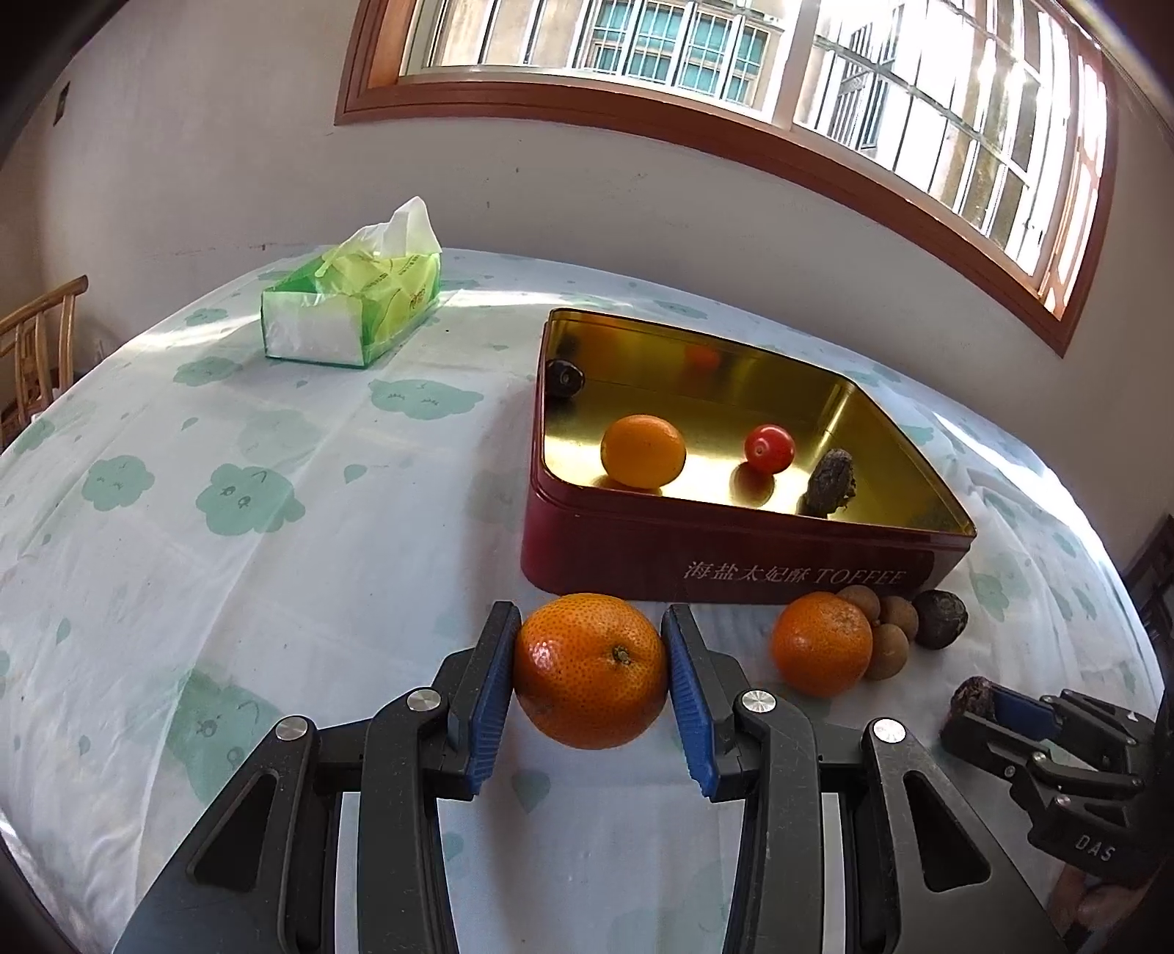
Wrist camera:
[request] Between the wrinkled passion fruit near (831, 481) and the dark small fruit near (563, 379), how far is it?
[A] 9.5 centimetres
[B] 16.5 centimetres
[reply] [B] 16.5 centimetres
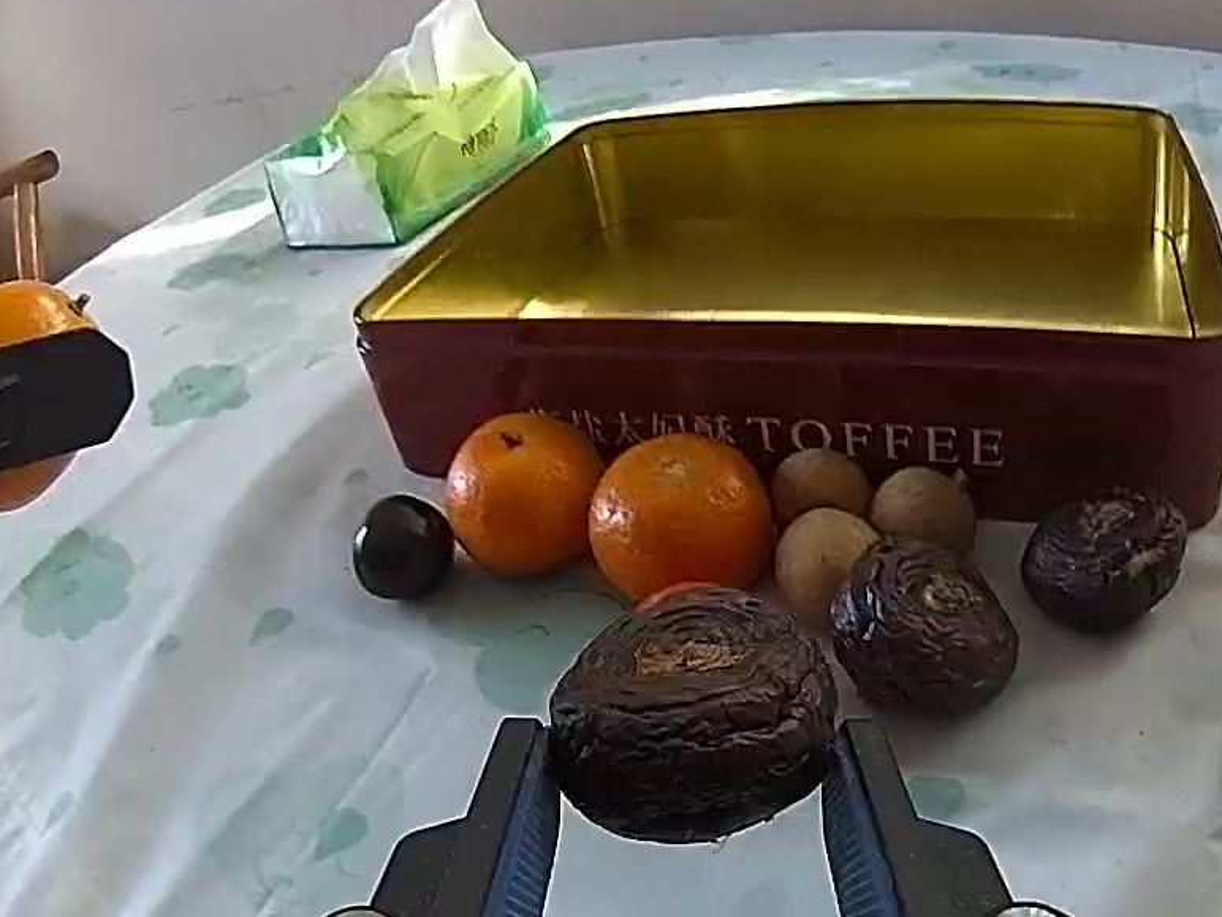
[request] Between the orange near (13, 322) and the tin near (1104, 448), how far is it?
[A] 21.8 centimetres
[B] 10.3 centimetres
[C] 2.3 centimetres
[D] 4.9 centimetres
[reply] [A] 21.8 centimetres
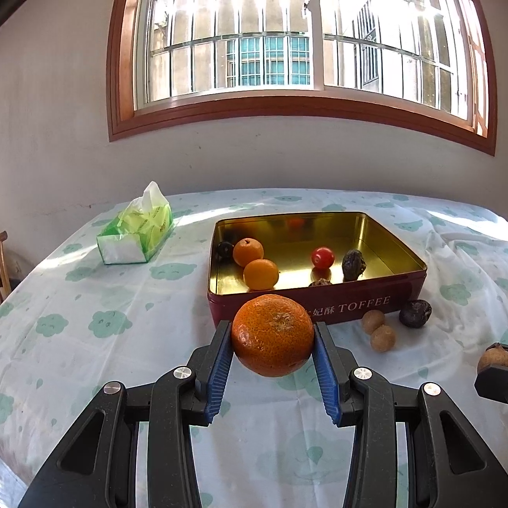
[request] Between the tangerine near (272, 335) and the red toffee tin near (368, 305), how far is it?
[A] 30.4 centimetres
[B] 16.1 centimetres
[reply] [B] 16.1 centimetres
